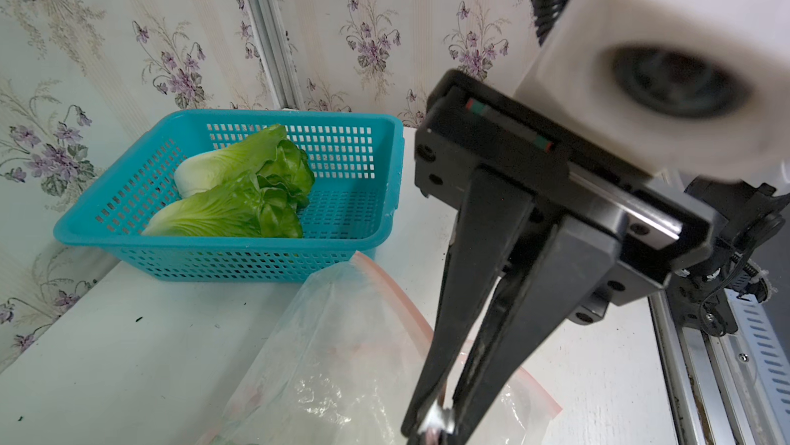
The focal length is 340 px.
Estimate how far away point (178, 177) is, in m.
0.465
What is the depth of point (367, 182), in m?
0.559
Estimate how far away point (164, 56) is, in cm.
51.4
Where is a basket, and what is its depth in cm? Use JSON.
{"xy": [352, 144], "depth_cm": 52.9}
